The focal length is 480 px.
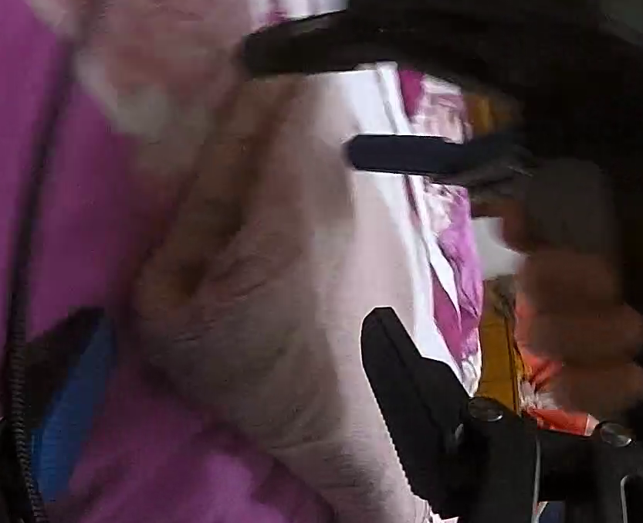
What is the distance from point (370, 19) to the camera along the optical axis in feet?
0.38

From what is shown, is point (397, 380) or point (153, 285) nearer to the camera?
point (397, 380)

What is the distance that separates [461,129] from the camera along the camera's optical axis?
6.890ft

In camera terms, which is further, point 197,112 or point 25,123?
point 197,112

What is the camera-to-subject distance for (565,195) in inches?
5.40

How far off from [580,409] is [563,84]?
10.0cm

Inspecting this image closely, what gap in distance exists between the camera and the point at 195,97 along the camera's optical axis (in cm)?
14.8

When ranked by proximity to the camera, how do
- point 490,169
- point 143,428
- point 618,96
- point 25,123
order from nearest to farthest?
1. point 25,123
2. point 618,96
3. point 143,428
4. point 490,169

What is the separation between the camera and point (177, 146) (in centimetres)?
14.3

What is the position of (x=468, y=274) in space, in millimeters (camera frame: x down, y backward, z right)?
(40, -1147, 366)

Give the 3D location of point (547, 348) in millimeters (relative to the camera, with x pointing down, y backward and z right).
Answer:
(30, -145, 76)

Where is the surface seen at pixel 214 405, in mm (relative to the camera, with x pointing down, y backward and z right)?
(52, -160, -36)

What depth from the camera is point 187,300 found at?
13.5cm

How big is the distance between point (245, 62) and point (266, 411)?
4.74 inches

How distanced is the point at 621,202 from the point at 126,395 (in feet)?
0.51

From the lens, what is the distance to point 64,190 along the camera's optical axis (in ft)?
0.34

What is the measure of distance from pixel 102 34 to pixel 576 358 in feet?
0.56

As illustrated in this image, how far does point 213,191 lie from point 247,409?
77 mm

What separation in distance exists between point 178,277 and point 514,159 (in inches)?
5.16

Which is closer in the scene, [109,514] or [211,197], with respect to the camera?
[109,514]

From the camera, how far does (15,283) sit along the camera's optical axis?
0.09 meters

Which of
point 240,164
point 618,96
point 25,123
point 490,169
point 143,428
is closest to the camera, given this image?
point 25,123

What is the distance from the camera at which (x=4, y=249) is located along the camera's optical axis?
0.09m
